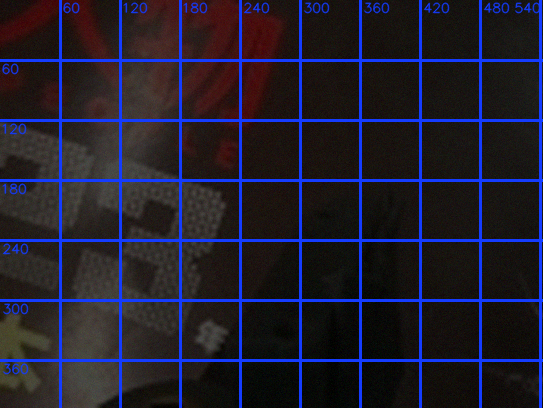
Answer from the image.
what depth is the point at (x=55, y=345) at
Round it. 13 centimetres
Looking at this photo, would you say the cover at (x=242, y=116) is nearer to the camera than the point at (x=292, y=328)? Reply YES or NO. NO
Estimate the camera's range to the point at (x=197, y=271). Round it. 12 centimetres
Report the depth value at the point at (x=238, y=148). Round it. 12 centimetres
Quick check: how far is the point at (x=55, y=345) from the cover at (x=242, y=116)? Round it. 4 centimetres
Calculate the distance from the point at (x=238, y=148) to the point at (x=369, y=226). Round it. 4 centimetres
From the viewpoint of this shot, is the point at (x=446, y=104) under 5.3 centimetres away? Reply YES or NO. NO
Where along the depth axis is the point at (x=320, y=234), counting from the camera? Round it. 8 centimetres
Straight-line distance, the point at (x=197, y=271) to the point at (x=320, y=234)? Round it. 4 centimetres
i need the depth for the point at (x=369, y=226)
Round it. 8 centimetres
